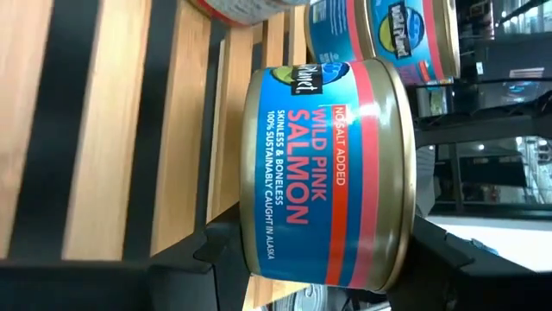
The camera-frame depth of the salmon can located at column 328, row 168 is 0.07 m.
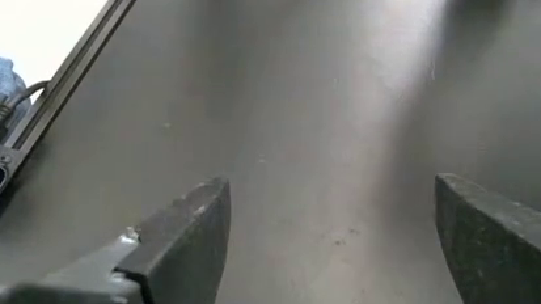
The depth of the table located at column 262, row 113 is 0.34 m.
